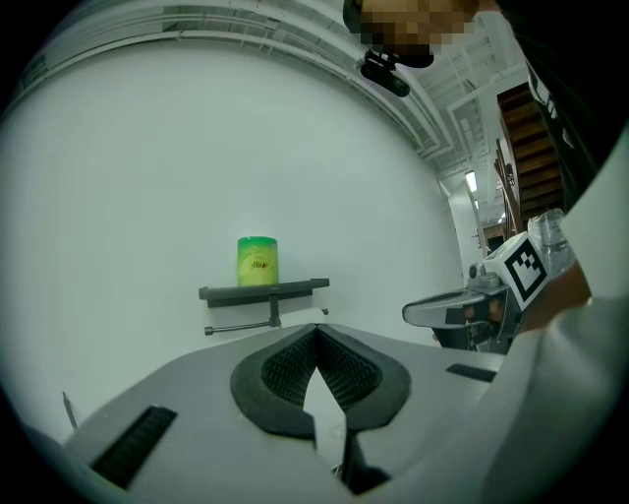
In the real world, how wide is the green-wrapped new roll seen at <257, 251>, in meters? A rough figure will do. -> Looks like 0.08 meters.
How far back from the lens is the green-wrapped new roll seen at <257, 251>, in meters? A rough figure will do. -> Roughly 0.29 meters from the viewpoint.
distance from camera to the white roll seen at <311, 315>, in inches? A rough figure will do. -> Somewhere near 13 inches.
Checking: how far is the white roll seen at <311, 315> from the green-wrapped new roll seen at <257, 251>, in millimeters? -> Approximately 187 millimeters.
